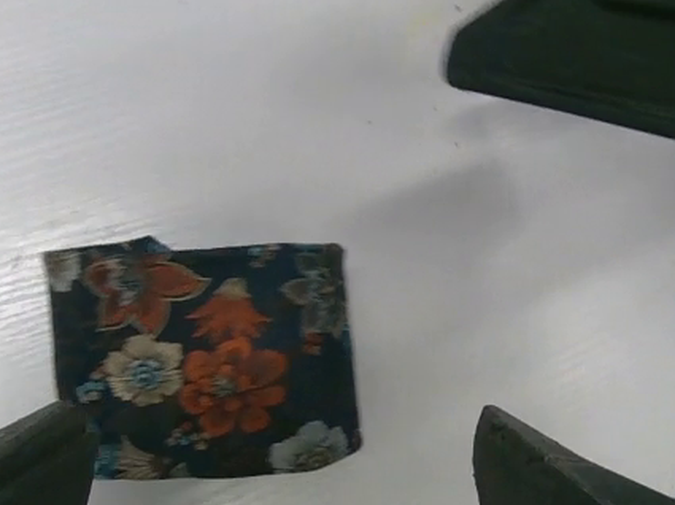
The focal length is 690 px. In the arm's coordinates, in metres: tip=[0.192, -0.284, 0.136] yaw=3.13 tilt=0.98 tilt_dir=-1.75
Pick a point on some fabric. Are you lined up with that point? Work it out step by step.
Fabric: pixel (200, 334)
Going straight down, the gripper lands at: (244, 407)
Gap right in the image ~ -0.012 m
Gap up in the image ~ 0.021 m
Image right, in the arm's axes = (cos(yaw), sin(yaw)) = (cos(3.13), sin(3.13)) = (-1.000, 0.012)
Image up, in the arm's axes = (-sin(yaw), cos(yaw)) = (-0.012, -1.000)
Move = gap right * image right + gap up * image up = -0.012 * (-1.000, 0.012) + 0.021 * (-0.012, -1.000) = (0.012, -0.021) m
Goal = tip + move = (0.192, -0.284) + (0.012, -0.021) = (0.204, -0.305) m
Length of the move = sqrt(0.012**2 + (-0.021)**2) = 0.024 m
Lined up (within 0.02 m)? 0.024 >= 0.02, so no
